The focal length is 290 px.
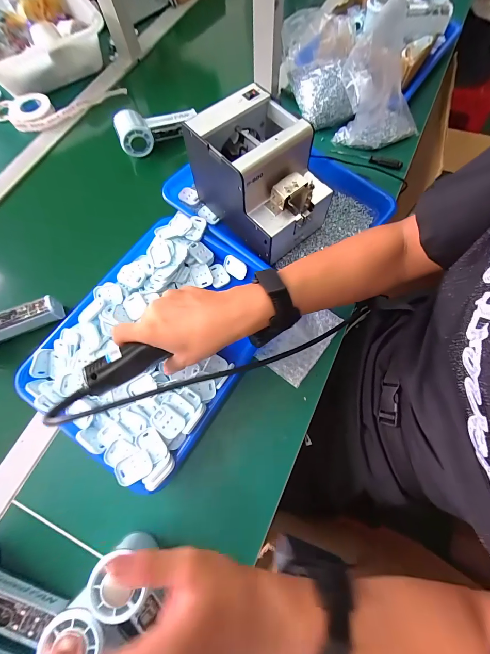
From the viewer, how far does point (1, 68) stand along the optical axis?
0.527 metres

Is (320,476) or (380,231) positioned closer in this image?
(380,231)

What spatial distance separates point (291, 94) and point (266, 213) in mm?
374

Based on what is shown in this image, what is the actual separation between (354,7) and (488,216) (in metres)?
0.728

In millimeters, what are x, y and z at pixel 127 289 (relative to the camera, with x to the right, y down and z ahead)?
(-172, -58, 436)

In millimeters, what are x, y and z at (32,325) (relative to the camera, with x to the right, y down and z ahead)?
(-300, -5, 426)

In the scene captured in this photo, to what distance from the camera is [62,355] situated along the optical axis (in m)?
0.406

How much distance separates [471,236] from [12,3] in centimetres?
100.5

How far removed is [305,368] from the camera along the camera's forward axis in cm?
41.0

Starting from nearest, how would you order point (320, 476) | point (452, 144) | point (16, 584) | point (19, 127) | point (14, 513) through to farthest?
point (16, 584) → point (14, 513) → point (320, 476) → point (19, 127) → point (452, 144)

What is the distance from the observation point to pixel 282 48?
1.755 ft

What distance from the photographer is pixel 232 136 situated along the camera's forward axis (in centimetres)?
40.1

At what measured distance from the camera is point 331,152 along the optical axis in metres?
0.537

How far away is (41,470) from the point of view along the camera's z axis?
39.4cm

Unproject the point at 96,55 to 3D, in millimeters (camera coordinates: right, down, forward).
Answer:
(-304, -560, 588)

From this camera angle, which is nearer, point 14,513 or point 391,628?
point 391,628

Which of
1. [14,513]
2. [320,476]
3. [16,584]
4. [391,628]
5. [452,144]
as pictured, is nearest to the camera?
[391,628]

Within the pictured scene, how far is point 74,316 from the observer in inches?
16.53

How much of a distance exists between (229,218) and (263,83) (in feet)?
2.215

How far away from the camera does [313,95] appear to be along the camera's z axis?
52.2 cm

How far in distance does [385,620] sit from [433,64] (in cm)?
91.5

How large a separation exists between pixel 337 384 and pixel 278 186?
0.320 m

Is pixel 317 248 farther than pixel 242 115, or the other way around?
pixel 317 248
